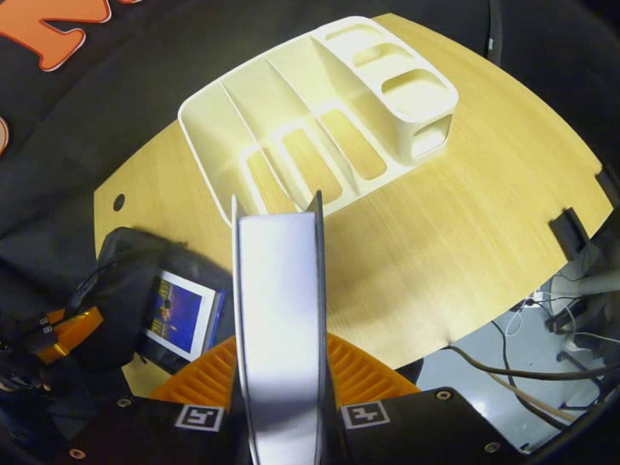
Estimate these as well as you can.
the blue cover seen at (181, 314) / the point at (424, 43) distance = 0.816 m
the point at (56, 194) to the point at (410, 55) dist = 0.987 m
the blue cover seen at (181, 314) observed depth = 0.413 m
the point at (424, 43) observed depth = 0.442 m
